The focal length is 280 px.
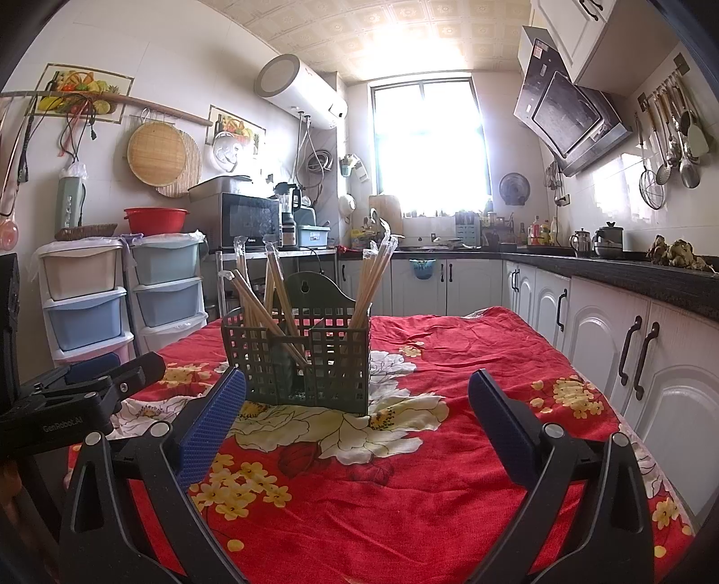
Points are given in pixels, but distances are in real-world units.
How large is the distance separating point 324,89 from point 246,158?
87.9 cm

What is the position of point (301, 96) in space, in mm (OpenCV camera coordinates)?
(-412, -1482, 1635)

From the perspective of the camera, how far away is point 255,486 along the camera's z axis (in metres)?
0.179

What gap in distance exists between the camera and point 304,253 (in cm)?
170.5

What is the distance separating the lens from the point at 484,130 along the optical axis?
2092mm

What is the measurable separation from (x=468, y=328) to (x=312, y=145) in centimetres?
218.0

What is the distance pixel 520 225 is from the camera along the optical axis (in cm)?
204.0

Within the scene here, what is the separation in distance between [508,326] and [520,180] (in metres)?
2.136

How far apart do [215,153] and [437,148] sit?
79.39 inches

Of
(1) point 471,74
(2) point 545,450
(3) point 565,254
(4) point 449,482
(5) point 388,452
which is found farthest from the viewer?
(1) point 471,74

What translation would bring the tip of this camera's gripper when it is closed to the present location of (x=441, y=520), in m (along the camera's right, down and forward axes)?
(0.059, 0.124, 0.012)

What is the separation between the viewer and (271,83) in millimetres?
1497

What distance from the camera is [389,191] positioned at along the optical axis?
2.584 meters

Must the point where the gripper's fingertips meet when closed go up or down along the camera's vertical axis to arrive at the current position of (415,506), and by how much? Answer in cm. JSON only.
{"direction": "down", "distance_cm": 12.2}

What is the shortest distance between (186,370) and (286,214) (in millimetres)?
1380

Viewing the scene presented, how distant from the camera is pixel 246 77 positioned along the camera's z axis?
1.450 metres

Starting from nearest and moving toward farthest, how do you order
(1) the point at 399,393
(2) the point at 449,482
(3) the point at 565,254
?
1. (2) the point at 449,482
2. (1) the point at 399,393
3. (3) the point at 565,254

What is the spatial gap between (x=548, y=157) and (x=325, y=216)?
2.106 m

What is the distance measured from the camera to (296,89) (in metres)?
1.532

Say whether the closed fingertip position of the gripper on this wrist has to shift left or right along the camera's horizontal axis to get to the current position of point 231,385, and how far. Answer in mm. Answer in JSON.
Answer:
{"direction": "left", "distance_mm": 50}

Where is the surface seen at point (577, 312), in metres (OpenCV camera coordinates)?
(0.582, 0.044, 0.557)

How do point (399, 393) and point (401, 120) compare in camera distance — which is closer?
point (399, 393)

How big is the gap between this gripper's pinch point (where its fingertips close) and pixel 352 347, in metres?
0.159

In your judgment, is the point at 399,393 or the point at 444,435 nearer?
the point at 444,435

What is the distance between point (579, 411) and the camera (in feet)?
0.706

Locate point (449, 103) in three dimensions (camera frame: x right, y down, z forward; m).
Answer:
(0.961, -1.990, 2.228)

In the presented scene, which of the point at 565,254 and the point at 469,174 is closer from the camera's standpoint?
the point at 565,254
